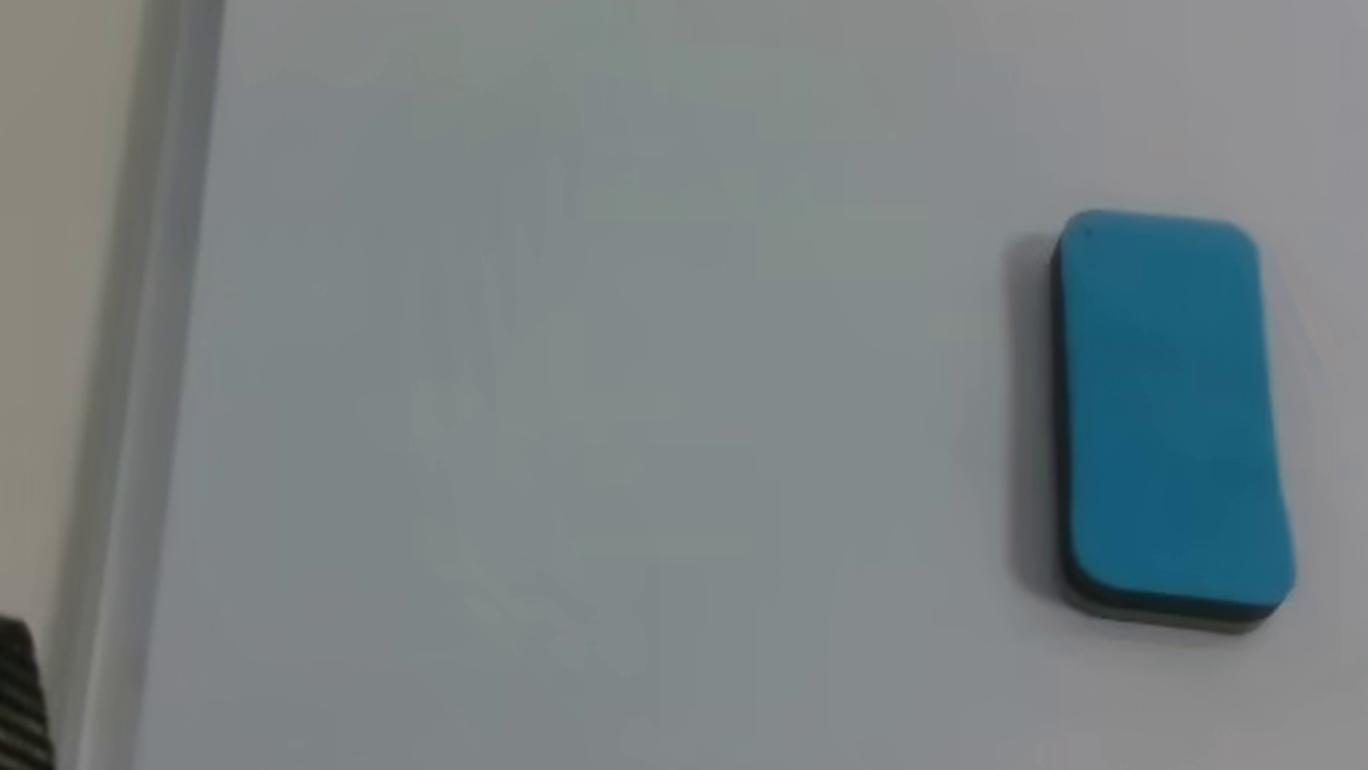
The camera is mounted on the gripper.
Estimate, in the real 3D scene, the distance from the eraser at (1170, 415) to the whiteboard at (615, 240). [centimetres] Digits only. 15.3
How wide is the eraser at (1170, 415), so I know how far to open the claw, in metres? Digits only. 0.052
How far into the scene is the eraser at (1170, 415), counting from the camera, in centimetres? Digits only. 41.1
